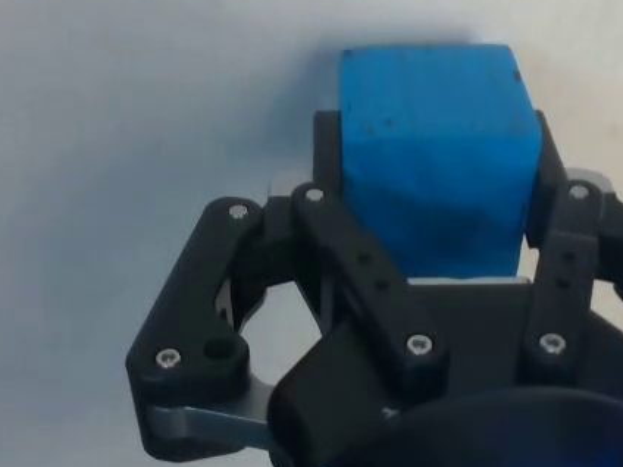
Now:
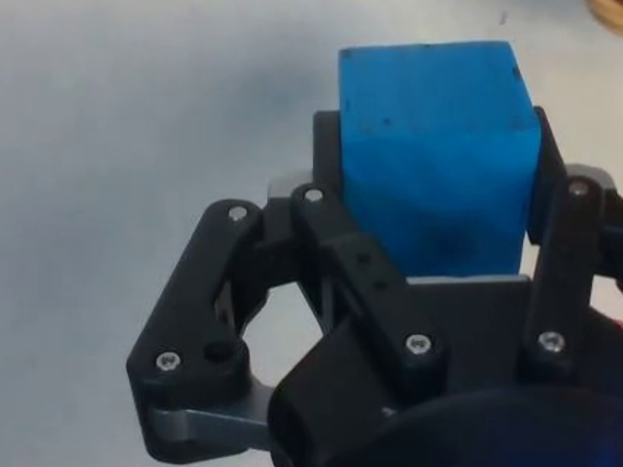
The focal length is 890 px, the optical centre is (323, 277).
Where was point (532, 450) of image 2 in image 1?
on the gripper
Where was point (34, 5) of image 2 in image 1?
out of view
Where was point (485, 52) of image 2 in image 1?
moved
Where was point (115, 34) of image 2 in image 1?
out of view
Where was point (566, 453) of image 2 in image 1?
on the gripper
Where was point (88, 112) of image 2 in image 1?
out of view
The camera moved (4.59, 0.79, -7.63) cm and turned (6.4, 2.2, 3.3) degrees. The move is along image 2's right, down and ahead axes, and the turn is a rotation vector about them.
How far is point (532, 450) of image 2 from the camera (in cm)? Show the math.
Match in image 1: it moves with the camera, so can't triangulate
Estimated depth ≈ 11.2 cm
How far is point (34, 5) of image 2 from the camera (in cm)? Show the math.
Match in image 1: out of view, so can't triangulate
Estimated depth ≈ 32.7 cm
